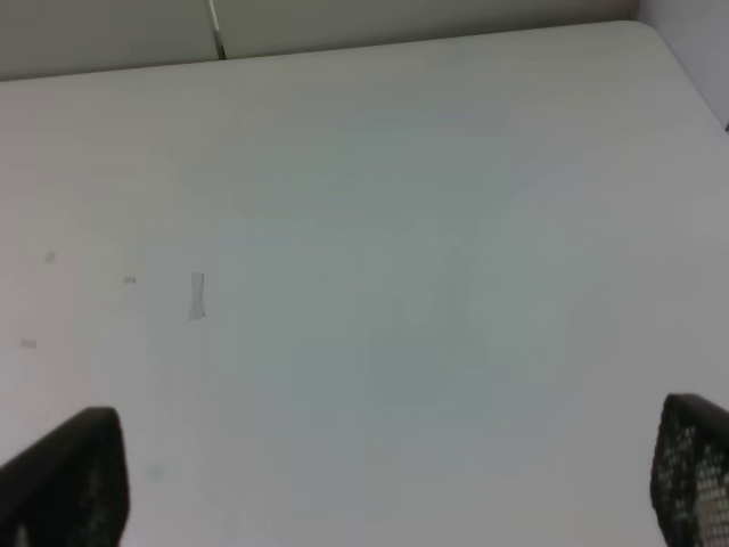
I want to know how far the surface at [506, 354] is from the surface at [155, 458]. My estimate is 8.5 inches.
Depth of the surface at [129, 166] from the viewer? Roughly 22.0 inches.
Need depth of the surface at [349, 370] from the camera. Around 16.9 inches.
